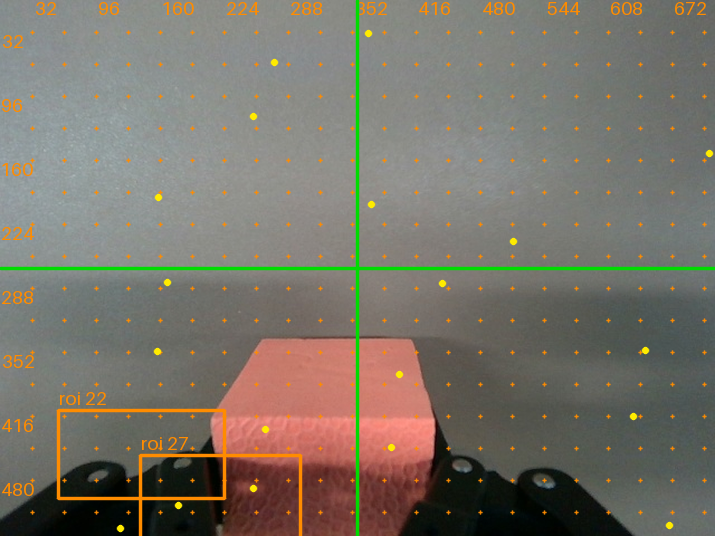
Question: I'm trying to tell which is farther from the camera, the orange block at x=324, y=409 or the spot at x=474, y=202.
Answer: the spot at x=474, y=202

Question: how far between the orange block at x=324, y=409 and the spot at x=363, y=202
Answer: 100 mm

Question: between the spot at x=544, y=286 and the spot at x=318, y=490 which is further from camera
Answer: the spot at x=544, y=286

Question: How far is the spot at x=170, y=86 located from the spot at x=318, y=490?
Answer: 167 mm

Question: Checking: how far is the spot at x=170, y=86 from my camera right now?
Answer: 182 mm

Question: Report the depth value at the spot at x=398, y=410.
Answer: 115 mm

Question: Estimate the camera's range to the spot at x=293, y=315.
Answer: 193 mm

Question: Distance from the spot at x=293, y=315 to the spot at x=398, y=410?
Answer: 89 mm

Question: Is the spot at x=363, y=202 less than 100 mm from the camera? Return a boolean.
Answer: false

